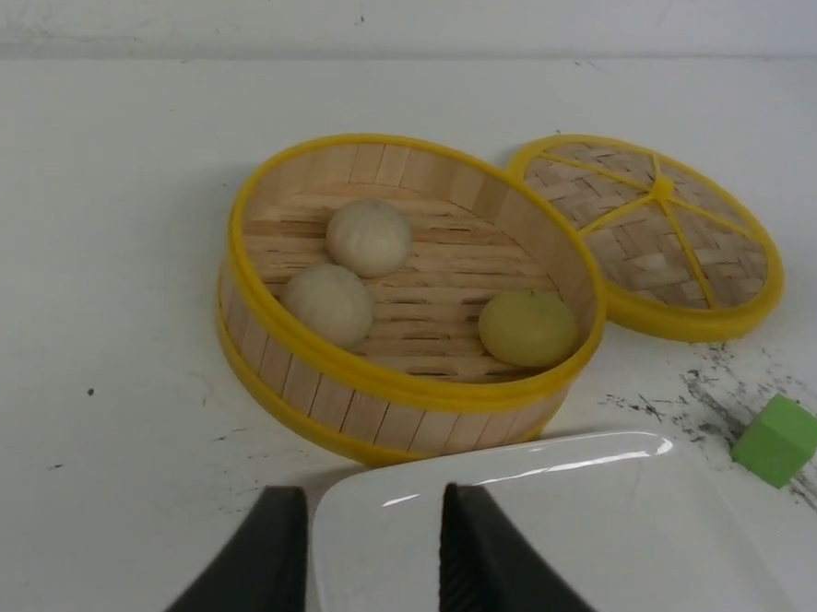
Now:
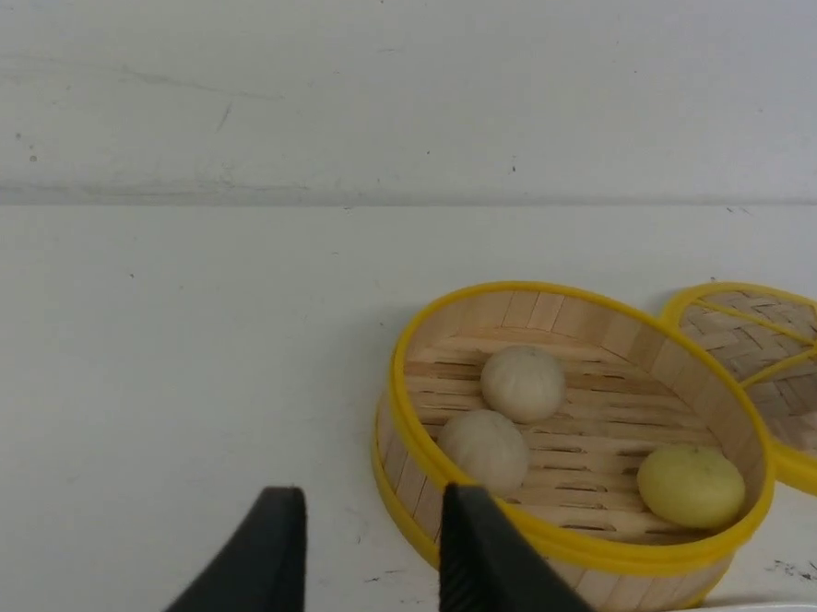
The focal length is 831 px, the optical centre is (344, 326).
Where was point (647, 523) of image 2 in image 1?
[487, 365]
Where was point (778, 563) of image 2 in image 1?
[610, 397]
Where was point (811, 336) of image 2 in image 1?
[648, 184]
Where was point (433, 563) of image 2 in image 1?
[282, 421]
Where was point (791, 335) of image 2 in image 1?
[629, 183]
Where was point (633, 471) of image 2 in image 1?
[474, 318]
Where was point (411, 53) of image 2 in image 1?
out of view
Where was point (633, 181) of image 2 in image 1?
[483, 33]
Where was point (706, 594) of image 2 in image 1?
[543, 428]
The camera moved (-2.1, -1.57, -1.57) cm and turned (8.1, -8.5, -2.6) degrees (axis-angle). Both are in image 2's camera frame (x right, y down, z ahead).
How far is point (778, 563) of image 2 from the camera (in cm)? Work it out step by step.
In image 1: (610, 397)
Lens distortion: small
With the camera's turn undone = (610, 397) rotated by (-8.1, 8.5, 2.6) degrees = (756, 542)
Parallax in x = 756 - 778 = -22 px
Pixels from centre = 756 - 344 = 412 px
Depth = (focal length * move right - pixels from centre * move ahead) / parallax = (831 * (-2.1) - 412 * (-1.57)) / (-22) = (-1745.1 - (-646.84)) / (-22) = -1098.26 / (-22) = 49.9 cm
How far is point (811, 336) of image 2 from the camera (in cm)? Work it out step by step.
In image 1: (648, 184)
Lens distortion: small
With the camera's turn undone = (648, 184) rotated by (-8.1, 8.5, 2.6) degrees = (796, 315)
Parallax in y = 315 - 336 = -21 px
Pixels from centre = 315 - 326 = -11 px
Depth = (focal length * move down - pixels from centre * move ahead) / parallax = (831 * (-1.57) - (-11) * (-1.57)) / (-21) = (-1304.67 - 17.27) / (-21) = -1321.94 / (-21) = 62.9 cm
